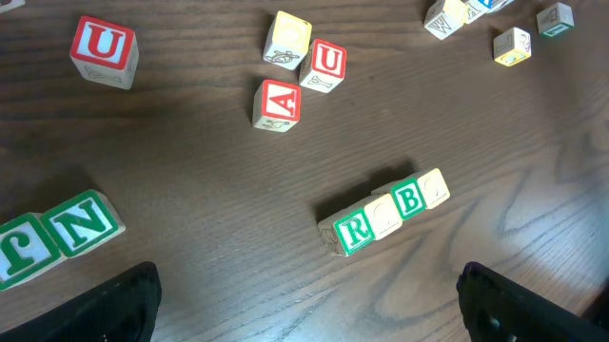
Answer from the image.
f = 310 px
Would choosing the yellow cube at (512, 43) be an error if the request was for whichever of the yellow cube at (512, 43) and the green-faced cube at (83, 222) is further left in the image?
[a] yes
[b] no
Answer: [a]
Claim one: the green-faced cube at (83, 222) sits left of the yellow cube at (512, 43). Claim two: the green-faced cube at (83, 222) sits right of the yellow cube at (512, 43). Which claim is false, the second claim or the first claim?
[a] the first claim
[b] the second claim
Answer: [b]
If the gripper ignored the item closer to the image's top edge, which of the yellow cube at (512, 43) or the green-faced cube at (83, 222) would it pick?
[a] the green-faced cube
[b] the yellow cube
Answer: [a]
